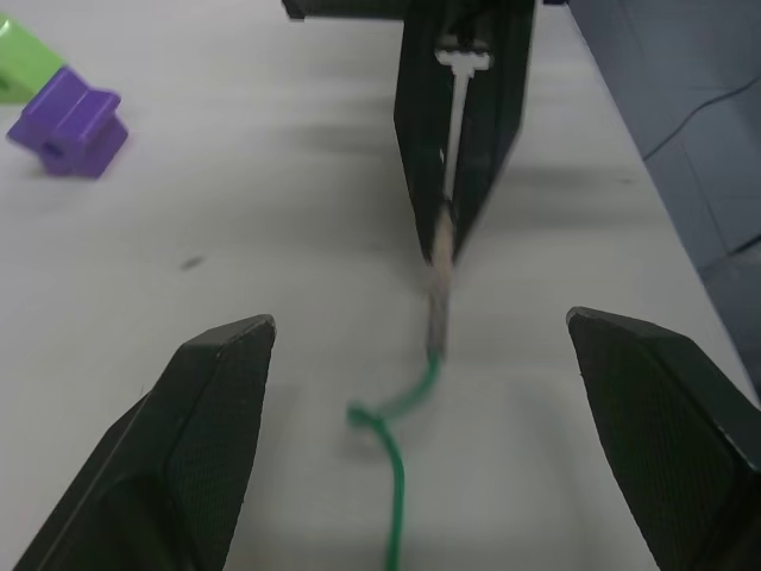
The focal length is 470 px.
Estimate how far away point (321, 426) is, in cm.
11.6
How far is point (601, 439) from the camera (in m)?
0.088
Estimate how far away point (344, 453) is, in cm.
11.2
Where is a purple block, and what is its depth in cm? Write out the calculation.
Pixel: (69, 125)
Opposite edges: (45, 167), (98, 91)
Size in the image = sqrt((98 - 45)**2 + (167 - 91)**2) = 93 px
Real size ~ 3.6 cm
Depth = focal length * real size / size in the image = 470 * 3.6 / 93 = 18.2 cm
